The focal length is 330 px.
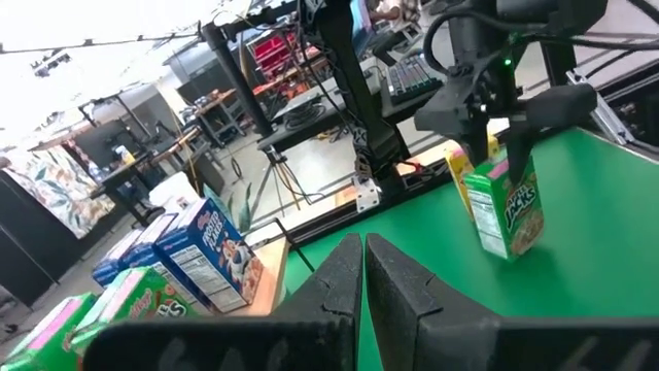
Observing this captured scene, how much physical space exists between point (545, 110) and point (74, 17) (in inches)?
194.74

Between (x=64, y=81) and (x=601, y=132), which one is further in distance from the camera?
(x=64, y=81)

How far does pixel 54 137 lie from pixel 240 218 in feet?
16.662

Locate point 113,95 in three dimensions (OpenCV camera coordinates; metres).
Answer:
(-2.917, -1.244, 4.403)

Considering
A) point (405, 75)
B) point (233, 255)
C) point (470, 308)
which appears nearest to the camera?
point (470, 308)

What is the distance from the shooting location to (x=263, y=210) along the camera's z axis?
9.912ft

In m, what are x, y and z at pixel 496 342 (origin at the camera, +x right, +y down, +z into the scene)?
(0.018, 0.017, 0.036)

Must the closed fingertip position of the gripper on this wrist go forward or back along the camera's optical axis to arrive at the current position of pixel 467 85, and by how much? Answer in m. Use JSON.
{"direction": "forward", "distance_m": 0.233}

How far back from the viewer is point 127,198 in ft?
12.316

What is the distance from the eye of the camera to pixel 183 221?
0.361 m

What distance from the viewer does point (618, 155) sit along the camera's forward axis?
502 millimetres

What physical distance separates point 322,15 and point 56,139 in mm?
5208

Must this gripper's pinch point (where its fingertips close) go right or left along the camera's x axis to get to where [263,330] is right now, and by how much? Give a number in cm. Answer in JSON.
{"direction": "left", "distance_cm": 1.7}

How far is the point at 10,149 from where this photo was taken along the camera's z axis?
13.477 feet

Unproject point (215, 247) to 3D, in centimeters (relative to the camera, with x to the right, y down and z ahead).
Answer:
(-13.2, 6.7, 37.5)

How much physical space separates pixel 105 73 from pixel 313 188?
11.506ft

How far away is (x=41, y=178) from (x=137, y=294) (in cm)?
536.2

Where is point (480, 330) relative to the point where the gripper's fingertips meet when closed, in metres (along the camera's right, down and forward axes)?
(0.007, -0.003, -0.072)

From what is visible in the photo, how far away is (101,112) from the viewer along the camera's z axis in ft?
13.923

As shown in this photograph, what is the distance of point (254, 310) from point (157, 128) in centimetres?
478.7

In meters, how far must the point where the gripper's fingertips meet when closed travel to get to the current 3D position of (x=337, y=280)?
0.039

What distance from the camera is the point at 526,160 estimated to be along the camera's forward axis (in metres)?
0.372

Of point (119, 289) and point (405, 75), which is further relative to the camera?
point (405, 75)

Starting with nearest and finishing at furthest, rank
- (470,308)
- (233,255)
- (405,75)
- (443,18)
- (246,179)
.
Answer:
(470,308)
(443,18)
(233,255)
(405,75)
(246,179)

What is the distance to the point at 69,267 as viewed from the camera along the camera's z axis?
4.351 meters

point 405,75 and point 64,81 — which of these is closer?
point 405,75

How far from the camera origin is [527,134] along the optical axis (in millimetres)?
352
